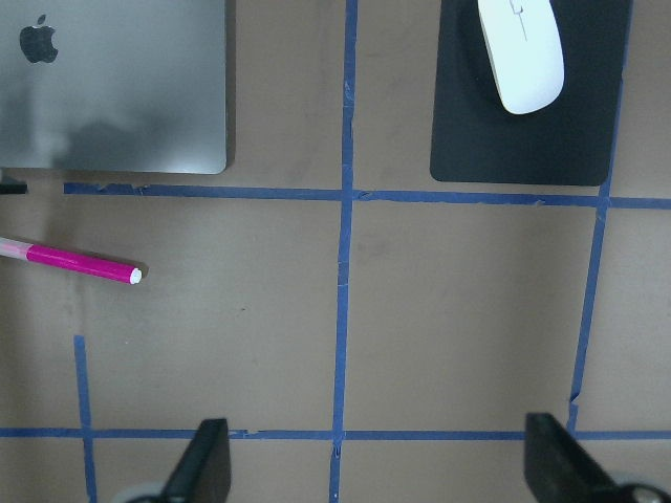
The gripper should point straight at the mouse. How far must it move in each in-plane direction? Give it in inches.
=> right 5.3; up 8.2
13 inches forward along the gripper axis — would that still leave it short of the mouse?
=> No
